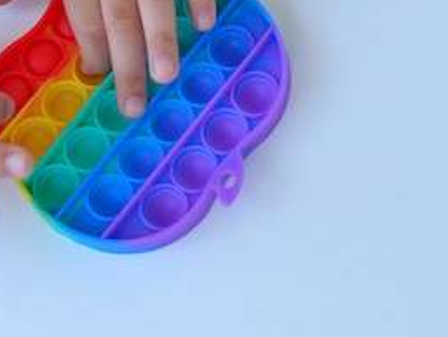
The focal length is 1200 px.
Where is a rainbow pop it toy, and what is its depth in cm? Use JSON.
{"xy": [156, 145], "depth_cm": 50.0}
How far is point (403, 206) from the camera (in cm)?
47.5
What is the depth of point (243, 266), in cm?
47.9
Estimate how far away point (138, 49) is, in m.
0.51
